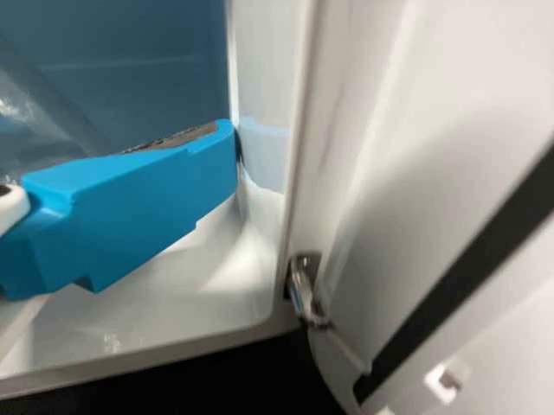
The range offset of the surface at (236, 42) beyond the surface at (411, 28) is 7 cm.
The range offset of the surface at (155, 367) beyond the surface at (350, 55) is 10 cm.
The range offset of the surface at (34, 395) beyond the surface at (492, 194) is 11 cm.
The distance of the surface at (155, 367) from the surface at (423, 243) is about 15 cm.
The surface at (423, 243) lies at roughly 8 cm from the camera.
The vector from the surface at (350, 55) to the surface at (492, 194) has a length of 4 cm.
